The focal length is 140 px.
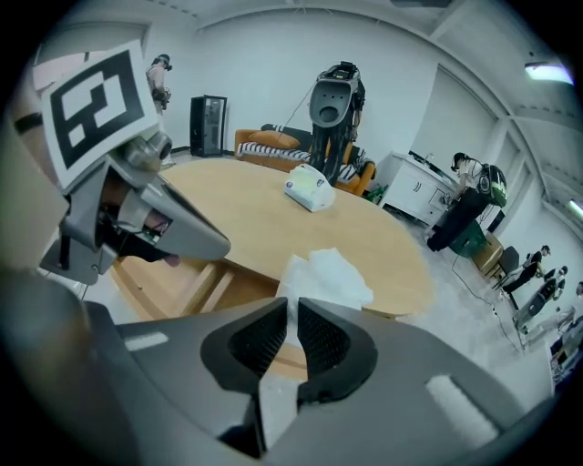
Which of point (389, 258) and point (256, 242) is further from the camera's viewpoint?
point (389, 258)

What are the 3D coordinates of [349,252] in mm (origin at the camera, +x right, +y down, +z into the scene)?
(121, 44, 284)

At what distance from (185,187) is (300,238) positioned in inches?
14.97

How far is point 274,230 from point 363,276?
200 millimetres

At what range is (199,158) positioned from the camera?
1.921 metres

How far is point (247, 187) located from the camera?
1.344ft

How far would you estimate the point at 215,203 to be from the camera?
0.318 metres

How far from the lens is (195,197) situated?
0.318 m

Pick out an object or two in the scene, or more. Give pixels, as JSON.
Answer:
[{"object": "dark upright machine", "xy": [336, 101]}, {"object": "open drawer", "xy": [183, 285]}]

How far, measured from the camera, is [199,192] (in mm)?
340

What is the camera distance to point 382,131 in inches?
56.43

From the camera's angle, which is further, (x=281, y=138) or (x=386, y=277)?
(x=281, y=138)

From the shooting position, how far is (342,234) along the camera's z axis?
12.89 inches

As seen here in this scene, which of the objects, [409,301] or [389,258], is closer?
[409,301]

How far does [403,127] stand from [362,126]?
1.916 ft

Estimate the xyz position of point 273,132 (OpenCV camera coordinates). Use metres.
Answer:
(-0.238, -1.228, 1.467)

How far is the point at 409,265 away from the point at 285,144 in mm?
1590

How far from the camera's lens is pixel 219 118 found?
1.784 meters
